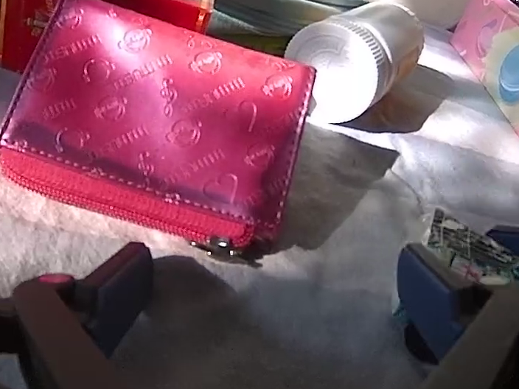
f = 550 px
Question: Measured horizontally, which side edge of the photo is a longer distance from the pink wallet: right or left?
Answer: Right.

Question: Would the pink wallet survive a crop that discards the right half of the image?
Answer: Yes.

